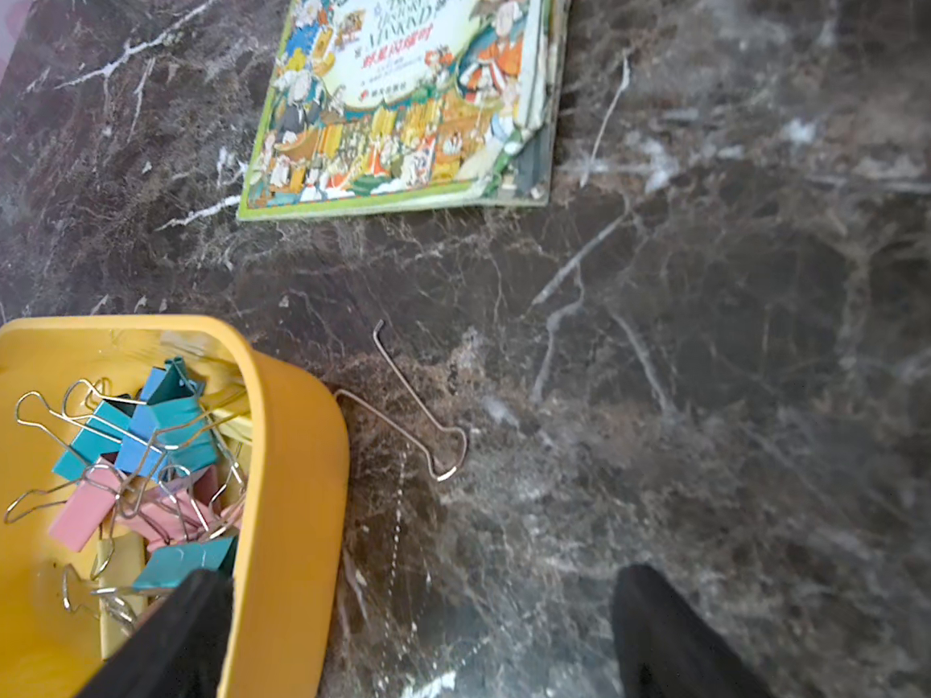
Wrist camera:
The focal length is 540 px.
**Question:** Want the clips near (x=148, y=443) closer to the image centre? Push it from which side, right or left? Return JSON.
**Answer:** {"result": "left"}

**Question:** With x increasing rightward in the image, would sorting the list [the picture book near (x=417, y=16), the clips near (x=148, y=443)] by descending x leave it unchanged? Return JSON.
**Answer:** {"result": "yes"}

**Question:** Tearing strips off a print of this image starting at its top, which of the picture book near (x=417, y=16) or the clips near (x=148, y=443) is torn away first? Return JSON.
**Answer:** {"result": "the picture book"}

